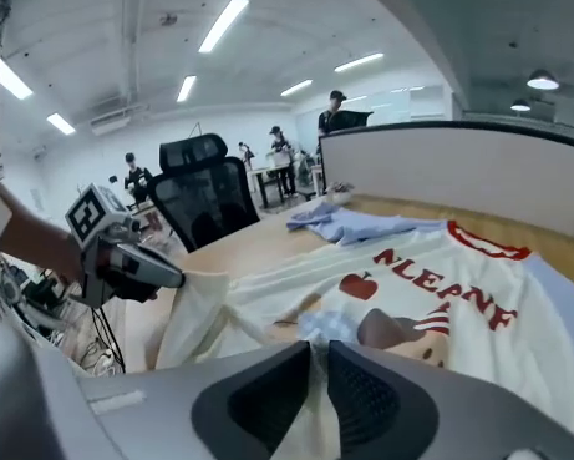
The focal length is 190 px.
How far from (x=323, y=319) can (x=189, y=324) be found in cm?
17.4

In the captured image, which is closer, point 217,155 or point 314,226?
point 314,226

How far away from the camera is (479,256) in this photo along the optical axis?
0.224 metres

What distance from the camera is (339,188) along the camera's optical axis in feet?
2.039

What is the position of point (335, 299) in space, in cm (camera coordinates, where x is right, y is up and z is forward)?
(6.4, -9.4, 23.5)

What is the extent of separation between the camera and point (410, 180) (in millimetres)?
544

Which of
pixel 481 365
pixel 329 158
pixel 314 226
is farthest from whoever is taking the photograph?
pixel 329 158

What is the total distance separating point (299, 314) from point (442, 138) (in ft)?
1.996

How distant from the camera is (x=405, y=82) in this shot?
3.590 m

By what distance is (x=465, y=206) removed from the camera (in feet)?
1.380

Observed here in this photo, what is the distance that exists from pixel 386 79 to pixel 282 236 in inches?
233.39

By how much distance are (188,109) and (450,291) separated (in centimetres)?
640.0

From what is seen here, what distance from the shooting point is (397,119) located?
4.160 m

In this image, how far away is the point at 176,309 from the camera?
23.3 cm

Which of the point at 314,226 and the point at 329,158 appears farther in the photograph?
the point at 329,158

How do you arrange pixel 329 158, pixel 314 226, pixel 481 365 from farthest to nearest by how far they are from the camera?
pixel 329 158 > pixel 314 226 > pixel 481 365

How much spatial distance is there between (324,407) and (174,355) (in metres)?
0.186

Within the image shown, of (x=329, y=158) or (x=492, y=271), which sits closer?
(x=492, y=271)

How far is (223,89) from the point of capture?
480.5cm

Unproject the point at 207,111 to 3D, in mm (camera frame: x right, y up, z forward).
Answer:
(-2327, 3343, 4916)

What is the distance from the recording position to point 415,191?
0.543m

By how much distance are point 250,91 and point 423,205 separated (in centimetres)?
661.2

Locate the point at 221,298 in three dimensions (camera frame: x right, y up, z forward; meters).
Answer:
(-0.098, -0.097, 0.262)
